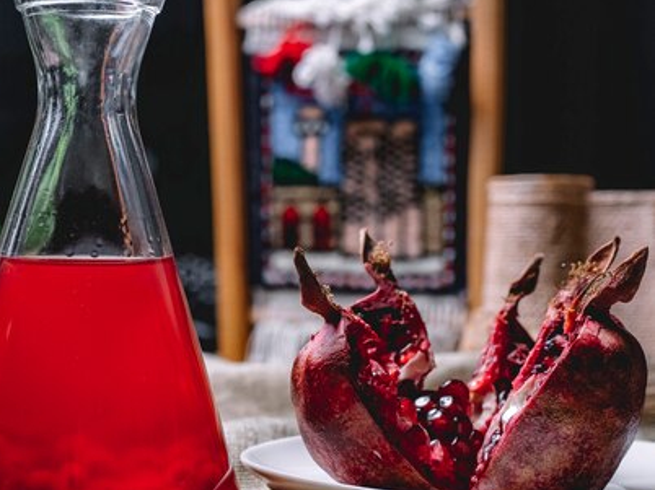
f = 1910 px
Looking through the camera, the glass carafe is about 635 millimeters away.
Measured from the camera, the split pomegranate is 693 millimeters away.
Measured in 3D, the distance from the glass carafe at (83, 305) to the split pomegranate at (487, 415) is 162 millimeters.
